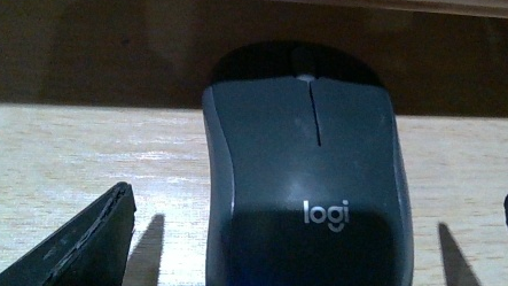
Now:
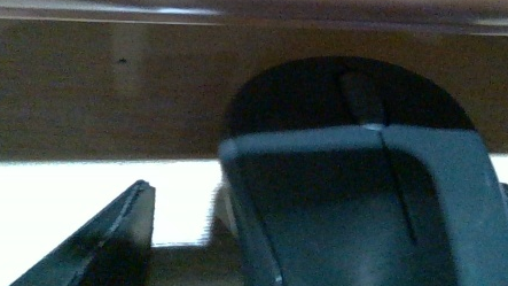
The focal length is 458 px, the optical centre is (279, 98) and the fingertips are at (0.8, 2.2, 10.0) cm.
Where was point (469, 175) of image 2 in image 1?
[369, 112]
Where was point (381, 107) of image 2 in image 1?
[314, 68]
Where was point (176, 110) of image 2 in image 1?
[180, 76]
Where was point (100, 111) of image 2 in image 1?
[132, 76]
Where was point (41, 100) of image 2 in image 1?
[95, 66]
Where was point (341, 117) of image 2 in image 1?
[285, 72]
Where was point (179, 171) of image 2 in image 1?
[181, 116]
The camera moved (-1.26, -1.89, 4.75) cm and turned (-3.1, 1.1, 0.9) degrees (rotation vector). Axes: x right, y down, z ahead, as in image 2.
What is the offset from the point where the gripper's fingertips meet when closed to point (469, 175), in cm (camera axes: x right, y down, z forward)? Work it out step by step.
In image 1: (369, 112)
Lens distortion: small
Without the rotation = (369, 112) rotated by (3.1, -1.1, -0.9) degrees = (360, 86)
Shift in x = 360 − 469 = -109 px
Pixels from centre = 360 − 279 = 81 px
Depth = (focal length × move right − pixels from centre × move ahead) / shift = (458 × (-1.26) − 81 × 4.75) / (-109) = (-577.08 − 384.75) / (-109) = -961.83 / (-109) = 8.8 cm
Right of the camera = (x − centre x) × depth / focal length = (469 − 279) × 8.8 / 458 = 3.7 cm
Down from the camera = (y − centre y) × depth / focal length = (175 − 98) × 8.8 / 458 = 1.5 cm
From the fingertips = (right, down, depth) − fingertips = (3.7, 1.5, 8.8) − (0.8, 2.2, 10.0) = (2.9, -0.7, -1.2) cm
Would closing now pinch that exact spot? maybe
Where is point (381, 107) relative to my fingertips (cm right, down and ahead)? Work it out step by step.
In image 1: (314, 68)
Lens distortion: small
Without the rotation = (314, 68) rotated by (3.1, -1.1, -0.9) degrees = (305, 43)
Shift in x = 305 − 381 = -76 px
Pixels from centre = 305 − 279 = 26 px
Depth = (focal length × move right − pixels from centre × move ahead) / shift = (458 × (-1.26) − 26 × 4.75) / (-76) = (-577.08 − 123.5) / (-76) = -700.58 / (-76) = 9.2 cm
Right of the camera = (x − centre x) × depth / focal length = (381 − 279) × 9.2 / 458 = 2.0 cm
Down from the camera = (y − centre y) × depth / focal length = (107 − 98) × 9.2 / 458 = 0.2 cm
From the fingertips = (right, down, depth) − fingertips = (2.0, 0.2, 9.2) − (0.8, 2.2, 10.0) = (1.2, -2.0, -0.8) cm
Would closing now pinch that exact spot? no
